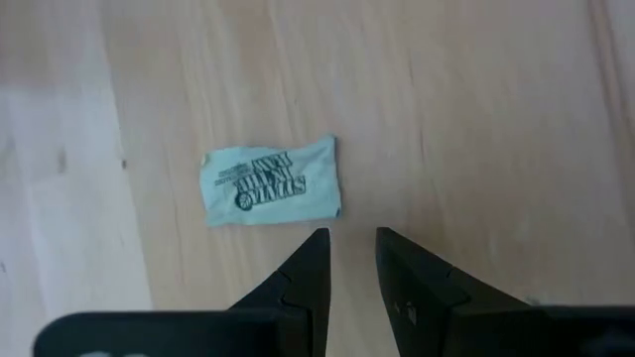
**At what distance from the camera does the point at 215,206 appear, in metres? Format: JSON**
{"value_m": 0.138}

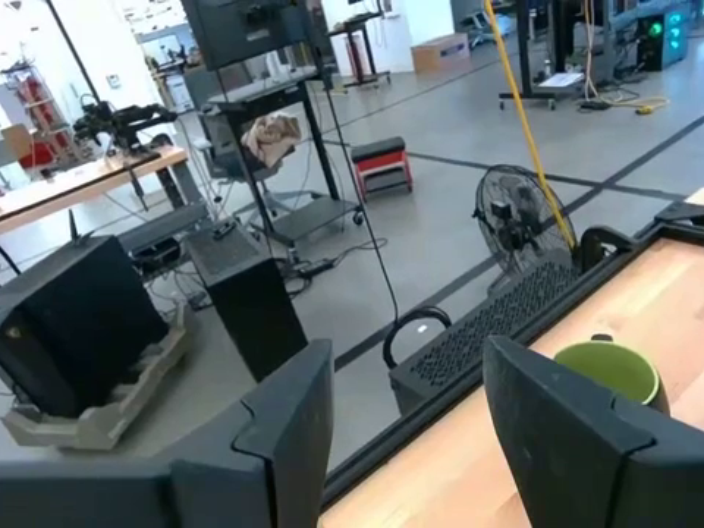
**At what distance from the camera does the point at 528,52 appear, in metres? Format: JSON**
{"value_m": 5.190}

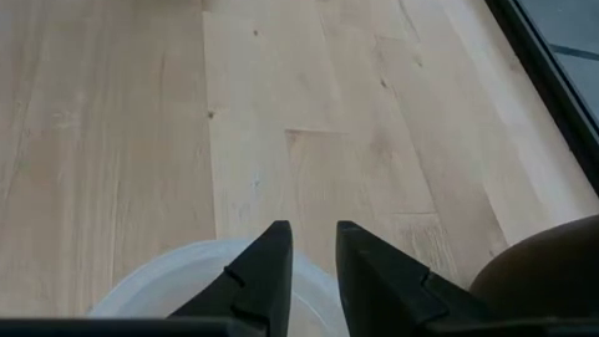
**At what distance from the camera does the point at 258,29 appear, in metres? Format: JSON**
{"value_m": 0.289}

